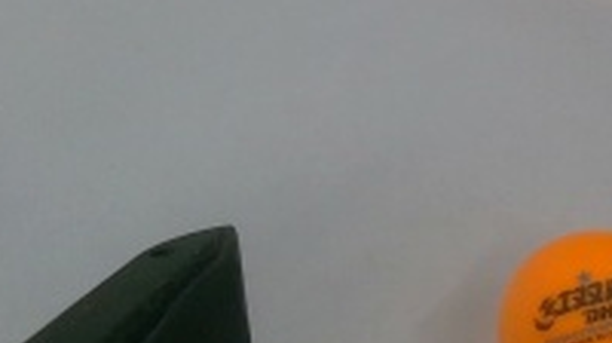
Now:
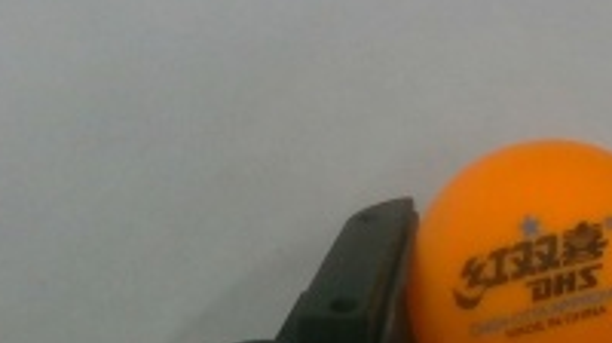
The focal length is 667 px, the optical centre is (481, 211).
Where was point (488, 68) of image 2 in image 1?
[548, 185]
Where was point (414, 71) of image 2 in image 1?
[493, 186]
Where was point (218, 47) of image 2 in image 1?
[353, 167]
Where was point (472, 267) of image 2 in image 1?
[546, 304]
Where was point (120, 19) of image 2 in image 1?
[286, 148]
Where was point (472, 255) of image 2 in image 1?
[547, 296]
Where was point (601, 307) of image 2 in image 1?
out of view
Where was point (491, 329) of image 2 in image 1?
out of view
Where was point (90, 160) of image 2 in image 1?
[267, 241]
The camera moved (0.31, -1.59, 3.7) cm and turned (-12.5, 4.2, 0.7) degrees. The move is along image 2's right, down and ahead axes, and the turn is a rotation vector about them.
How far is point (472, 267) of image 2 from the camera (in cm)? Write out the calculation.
Same point in image 1: (546, 304)
Lens distortion: small
Without the rotation = (546, 304) rotated by (12.5, -4.2, -0.7) degrees = (497, 157)
Disparity in y = 157 − 267 = -110 px
Pixels from centre = 157 − 211 = -54 px
Depth = (focal length × move down − pixels from centre × move ahead) / disparity = (667 × (-1.59) − (-54) × 3.7) / (-110) = (-1060.53 − (-199.8)) / (-110) = -860.73 / (-110) = 7.8 cm
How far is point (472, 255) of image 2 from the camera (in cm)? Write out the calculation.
Same point in image 1: (547, 296)
Lens distortion: small
Without the rotation = (547, 296) rotated by (12.5, -4.2, -0.7) degrees = (498, 149)
Disparity in y = 149 − 255 = -106 px
Pixels from centre = 149 − 211 = -62 px
Depth = (focal length × move down − pixels from centre × move ahead) / disparity = (667 × (-1.59) − (-62) × 3.7) / (-106) = (-1060.53 − (-229.4)) / (-106) = -831.13 / (-106) = 7.8 cm
